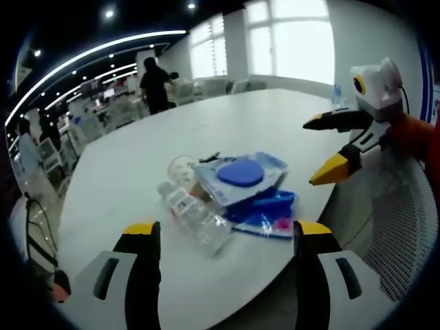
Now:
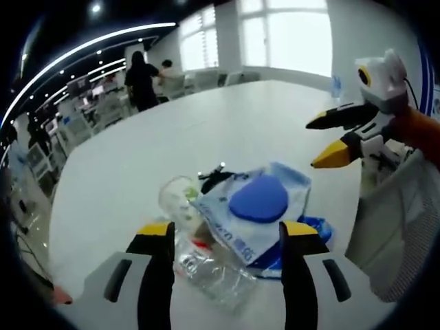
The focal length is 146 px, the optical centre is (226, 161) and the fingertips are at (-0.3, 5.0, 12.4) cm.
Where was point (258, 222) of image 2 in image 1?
[236, 185]
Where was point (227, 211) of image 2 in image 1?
[215, 176]
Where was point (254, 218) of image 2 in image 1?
[233, 182]
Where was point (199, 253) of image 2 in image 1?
[191, 198]
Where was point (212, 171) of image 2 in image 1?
[209, 157]
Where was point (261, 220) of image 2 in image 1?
[239, 184]
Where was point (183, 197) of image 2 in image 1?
[186, 166]
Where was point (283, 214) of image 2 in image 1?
[258, 183]
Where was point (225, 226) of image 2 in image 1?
[212, 183]
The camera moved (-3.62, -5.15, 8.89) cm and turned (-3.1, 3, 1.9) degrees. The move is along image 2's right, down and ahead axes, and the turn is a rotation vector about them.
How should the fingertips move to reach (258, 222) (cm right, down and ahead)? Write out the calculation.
Match in image 1: (236, 185)
Lens distortion: too large to triangulate
Estimated depth ≈ 17.9 cm
Right of the camera ≈ 4.4 cm
Down from the camera ≈ 8.1 cm
Offset = (right, down, depth) - fingertips = (4.4, 8.1, 17.9) - (-0.3, 5.0, 12.4) = (4.7, 3.1, 5.5) cm
Would closing now pinch that exact spot? no
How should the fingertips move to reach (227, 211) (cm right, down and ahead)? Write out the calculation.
Match in image 1: (215, 176)
Lens distortion: small
With the camera's turn undone = (215, 176) rotated by (3.1, -3, -1.9) degrees = (208, 169)
Shift in y = 169 - 211 = -42 px
Pixels from centre = 169 - 161 = 8 px
Depth = (focal length · move down - pixels from centre · move ahead) / shift = (146 · (-5.15) - 8 · 8.89) / (-42) = (-751.9 - 71.12) / (-42) = -823.02 / (-42) = 19.6 cm
Right of the camera ≈ 0.3 cm
Down from the camera ≈ 7.0 cm
Offset = (right, down, depth) - fingertips = (0.3, 7.0, 19.6) - (-0.3, 5.0, 12.4) = (0.6, 2.0, 7.2) cm
Would closing now pinch that exact spot? no
